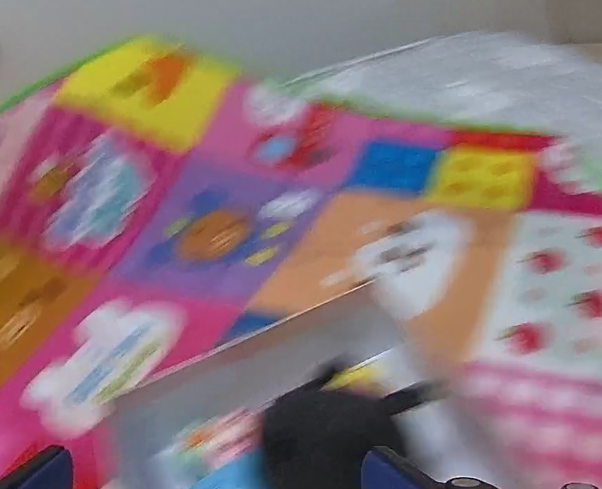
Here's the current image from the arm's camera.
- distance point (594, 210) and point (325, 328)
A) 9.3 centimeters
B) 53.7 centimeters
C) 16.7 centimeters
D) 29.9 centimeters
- D
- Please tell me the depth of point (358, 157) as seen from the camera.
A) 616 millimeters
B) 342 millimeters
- A
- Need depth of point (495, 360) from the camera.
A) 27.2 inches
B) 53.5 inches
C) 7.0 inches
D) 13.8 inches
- D
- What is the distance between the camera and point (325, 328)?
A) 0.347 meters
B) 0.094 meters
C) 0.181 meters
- A
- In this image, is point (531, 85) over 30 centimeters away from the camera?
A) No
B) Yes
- B
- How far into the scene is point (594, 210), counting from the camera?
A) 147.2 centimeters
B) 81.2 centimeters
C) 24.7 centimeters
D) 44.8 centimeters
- D
